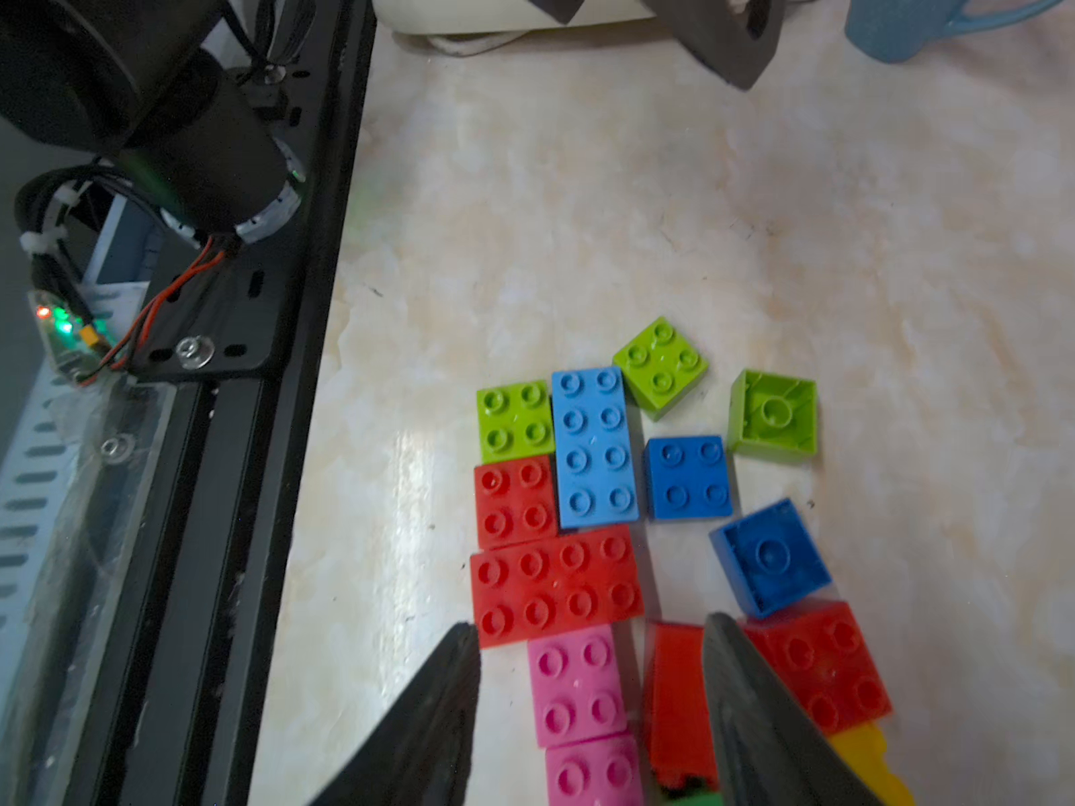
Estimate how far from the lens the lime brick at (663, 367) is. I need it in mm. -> About 204 mm from the camera.
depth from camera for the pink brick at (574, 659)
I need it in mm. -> It's about 165 mm away.
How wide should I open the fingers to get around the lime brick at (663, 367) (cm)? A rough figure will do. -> 3 cm or so.
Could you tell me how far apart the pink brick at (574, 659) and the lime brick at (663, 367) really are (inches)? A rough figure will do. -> Best guess: 5 in.
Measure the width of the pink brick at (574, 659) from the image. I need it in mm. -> Approximately 31 mm.
